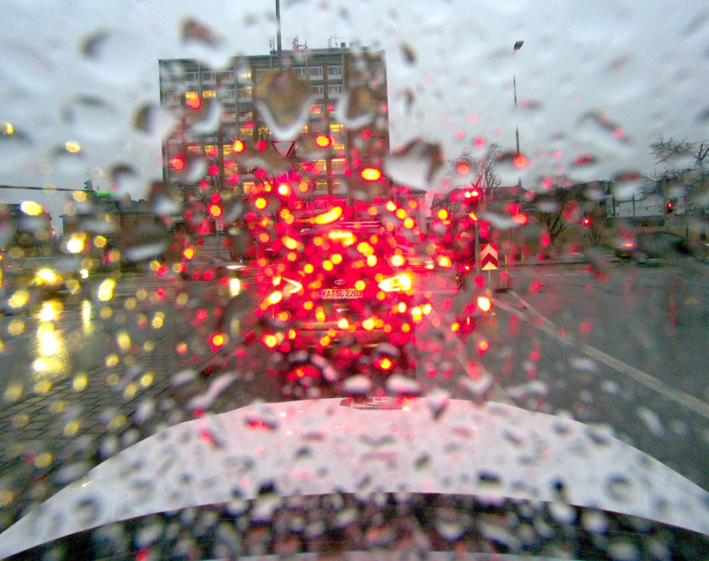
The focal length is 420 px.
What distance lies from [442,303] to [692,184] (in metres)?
46.4

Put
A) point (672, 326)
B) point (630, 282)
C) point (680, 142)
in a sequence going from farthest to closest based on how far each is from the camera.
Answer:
point (680, 142) → point (630, 282) → point (672, 326)

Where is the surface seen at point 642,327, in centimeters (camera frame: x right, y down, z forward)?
(477, 76, 682)

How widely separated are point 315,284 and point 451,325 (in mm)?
8417

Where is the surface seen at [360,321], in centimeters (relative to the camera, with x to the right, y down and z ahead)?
(8, 45, 482)

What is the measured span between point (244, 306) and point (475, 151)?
7847 millimetres

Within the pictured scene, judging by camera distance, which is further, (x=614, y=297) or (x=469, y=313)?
(x=469, y=313)

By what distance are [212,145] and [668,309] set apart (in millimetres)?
12090

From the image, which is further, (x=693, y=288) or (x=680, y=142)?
(x=680, y=142)

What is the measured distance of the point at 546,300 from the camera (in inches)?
466

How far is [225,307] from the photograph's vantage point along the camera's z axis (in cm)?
999

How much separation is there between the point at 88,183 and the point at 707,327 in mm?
30167

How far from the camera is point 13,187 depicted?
854 inches

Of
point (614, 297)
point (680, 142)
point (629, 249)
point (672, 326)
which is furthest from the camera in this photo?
point (680, 142)

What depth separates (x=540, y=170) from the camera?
11517 mm

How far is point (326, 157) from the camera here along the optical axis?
12.7 metres

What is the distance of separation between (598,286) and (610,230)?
4925 centimetres

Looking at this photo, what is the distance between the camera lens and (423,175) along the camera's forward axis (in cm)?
1540

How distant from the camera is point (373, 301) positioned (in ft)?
16.1

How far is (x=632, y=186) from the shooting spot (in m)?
67.6

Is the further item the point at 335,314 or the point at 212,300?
the point at 212,300

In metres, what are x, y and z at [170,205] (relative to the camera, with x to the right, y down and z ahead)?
(-34.58, -14.07, 78.44)

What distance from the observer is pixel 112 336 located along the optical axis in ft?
24.7
